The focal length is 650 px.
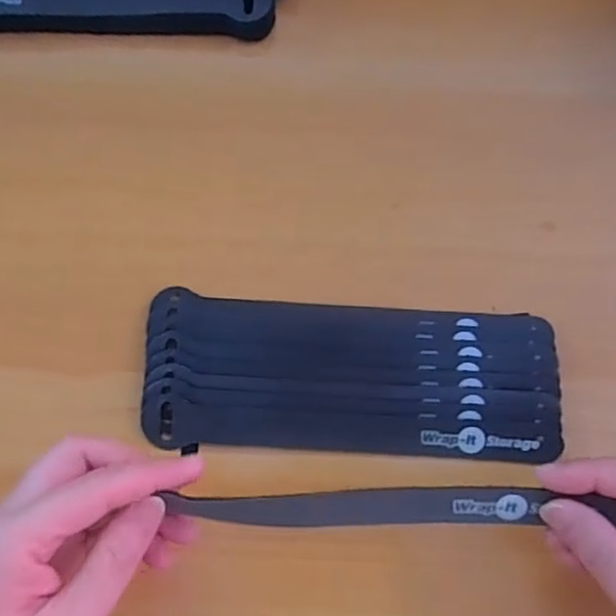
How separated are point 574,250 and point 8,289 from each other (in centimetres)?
30.1

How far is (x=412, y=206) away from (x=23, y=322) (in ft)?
0.706

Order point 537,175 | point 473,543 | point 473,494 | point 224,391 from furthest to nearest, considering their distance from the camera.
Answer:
point 473,543, point 537,175, point 224,391, point 473,494

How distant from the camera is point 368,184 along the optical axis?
35.5 centimetres

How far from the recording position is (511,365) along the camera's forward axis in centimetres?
32.3

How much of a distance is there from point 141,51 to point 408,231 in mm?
186

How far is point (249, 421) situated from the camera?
32.0cm

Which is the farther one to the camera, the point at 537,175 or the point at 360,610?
the point at 360,610

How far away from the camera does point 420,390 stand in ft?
1.050

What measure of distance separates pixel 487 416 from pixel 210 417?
5.30 inches

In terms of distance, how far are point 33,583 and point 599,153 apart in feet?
1.127

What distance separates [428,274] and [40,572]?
0.221 metres

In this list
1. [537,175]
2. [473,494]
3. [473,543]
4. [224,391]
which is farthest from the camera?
[473,543]

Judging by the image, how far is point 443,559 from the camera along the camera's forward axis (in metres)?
0.419

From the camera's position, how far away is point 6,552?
0.231 meters

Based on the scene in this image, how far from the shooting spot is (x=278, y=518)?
28.6cm

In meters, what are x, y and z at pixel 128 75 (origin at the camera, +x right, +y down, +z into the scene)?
(-0.102, -0.133, 0.362)

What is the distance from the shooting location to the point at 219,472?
29.7 cm

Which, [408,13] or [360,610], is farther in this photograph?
[360,610]

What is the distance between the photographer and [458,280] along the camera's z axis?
1.104 feet

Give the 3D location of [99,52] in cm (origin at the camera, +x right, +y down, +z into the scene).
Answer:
(-12.0, -14.7, 36.5)

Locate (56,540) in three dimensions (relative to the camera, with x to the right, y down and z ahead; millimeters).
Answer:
(-93, 86, 239)

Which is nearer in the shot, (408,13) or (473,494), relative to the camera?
(473,494)
